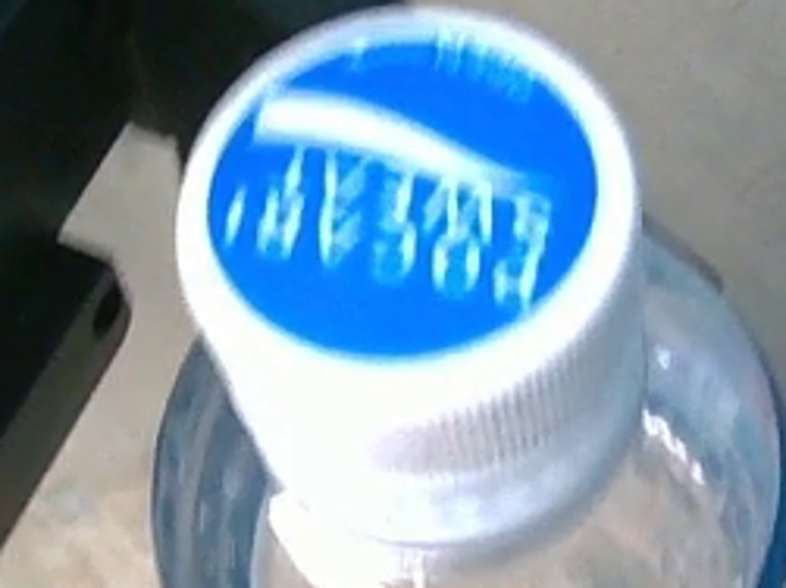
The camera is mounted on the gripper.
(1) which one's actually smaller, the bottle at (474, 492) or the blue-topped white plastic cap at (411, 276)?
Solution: the blue-topped white plastic cap
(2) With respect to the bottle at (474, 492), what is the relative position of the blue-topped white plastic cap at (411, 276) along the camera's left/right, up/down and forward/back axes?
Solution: left: 0.004 m; up: 0.014 m; back: 0.009 m
